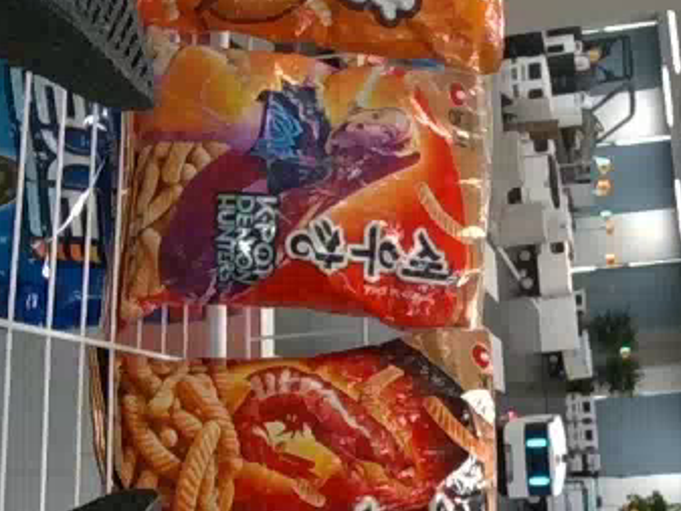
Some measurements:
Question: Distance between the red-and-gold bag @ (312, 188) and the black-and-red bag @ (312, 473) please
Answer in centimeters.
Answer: roughly 14.6 centimeters

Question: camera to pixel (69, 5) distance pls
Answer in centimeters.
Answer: roughly 14.2 centimeters

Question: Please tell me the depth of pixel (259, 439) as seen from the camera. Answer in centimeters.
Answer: roughly 39.9 centimeters

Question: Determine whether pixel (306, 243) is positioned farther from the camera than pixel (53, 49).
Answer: yes

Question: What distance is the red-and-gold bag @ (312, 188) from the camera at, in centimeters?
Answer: roughly 42.7 centimeters

